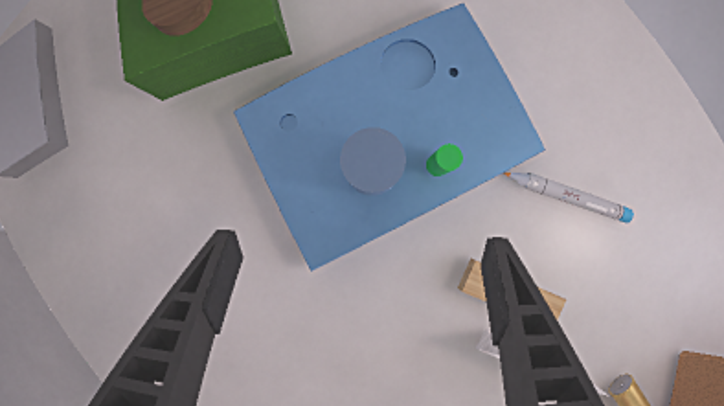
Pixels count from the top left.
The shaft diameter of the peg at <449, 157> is 0.5 in.
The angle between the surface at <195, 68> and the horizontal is 90°.
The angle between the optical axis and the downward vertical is 1°.
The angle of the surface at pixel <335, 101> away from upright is 90°.
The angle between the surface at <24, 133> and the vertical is 90°.
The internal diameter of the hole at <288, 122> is 0.4 in.
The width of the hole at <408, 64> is 1.3 in.
